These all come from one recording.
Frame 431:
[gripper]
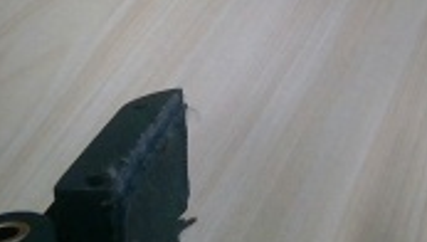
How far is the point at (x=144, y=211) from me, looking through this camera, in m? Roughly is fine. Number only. 0.08
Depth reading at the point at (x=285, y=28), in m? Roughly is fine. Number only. 0.22
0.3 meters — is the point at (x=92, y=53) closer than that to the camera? Yes
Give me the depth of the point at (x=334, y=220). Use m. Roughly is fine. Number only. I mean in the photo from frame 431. 0.17
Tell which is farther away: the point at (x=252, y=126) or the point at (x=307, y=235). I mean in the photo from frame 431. point at (x=252, y=126)
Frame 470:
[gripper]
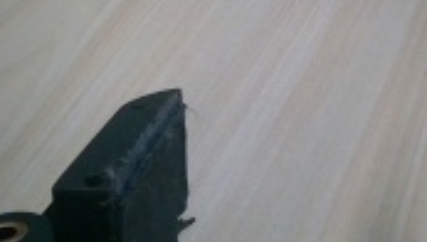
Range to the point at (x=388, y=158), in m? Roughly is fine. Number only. 0.18
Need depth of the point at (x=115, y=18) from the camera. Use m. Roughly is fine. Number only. 0.23
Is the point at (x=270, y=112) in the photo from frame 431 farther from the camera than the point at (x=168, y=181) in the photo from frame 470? Yes
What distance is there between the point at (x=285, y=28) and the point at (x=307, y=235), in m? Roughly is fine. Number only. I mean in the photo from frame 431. 0.09
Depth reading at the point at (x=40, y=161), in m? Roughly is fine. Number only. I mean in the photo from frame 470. 0.20
